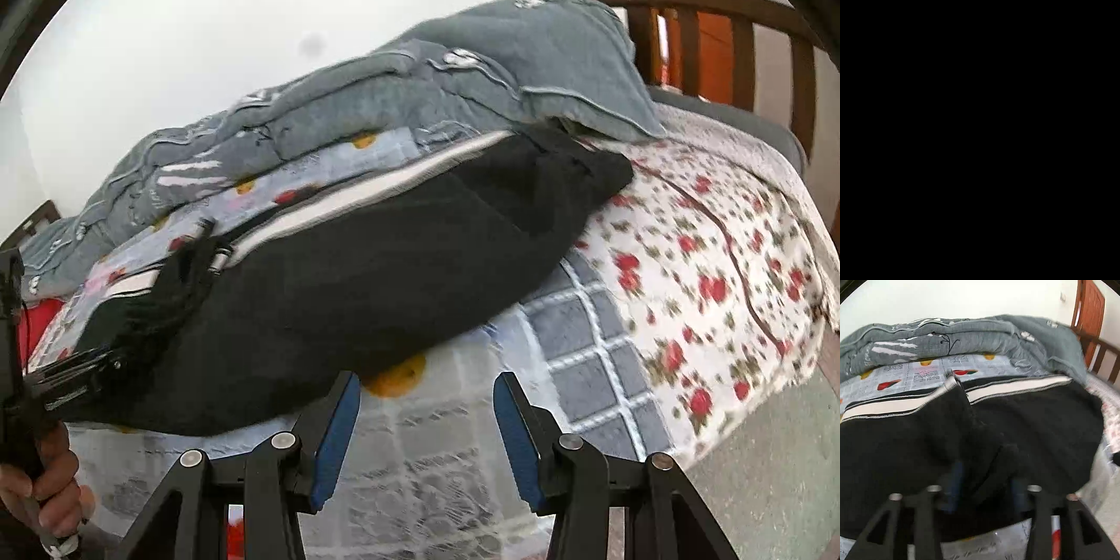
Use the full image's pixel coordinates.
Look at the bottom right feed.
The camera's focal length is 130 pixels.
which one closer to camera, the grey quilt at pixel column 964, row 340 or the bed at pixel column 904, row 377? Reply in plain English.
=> For the grey quilt at pixel column 964, row 340 versus the bed at pixel column 904, row 377, closer to the camera is the bed.
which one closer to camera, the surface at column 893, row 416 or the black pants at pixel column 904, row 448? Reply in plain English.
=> For the surface at column 893, row 416 versus the black pants at pixel column 904, row 448, closer to the camera is the black pants at pixel column 904, row 448.
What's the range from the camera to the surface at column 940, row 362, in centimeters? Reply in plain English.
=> The surface at column 940, row 362 appears at a camera distance of 43.3 centimeters.
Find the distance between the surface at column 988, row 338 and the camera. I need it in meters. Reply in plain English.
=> The surface at column 988, row 338 has a depth from the camera of 0.444 meters.
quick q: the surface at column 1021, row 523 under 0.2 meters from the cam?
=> Yes
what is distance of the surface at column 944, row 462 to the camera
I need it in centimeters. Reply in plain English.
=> From the lens, the surface at column 944, row 462 is about 13.8 centimeters away.
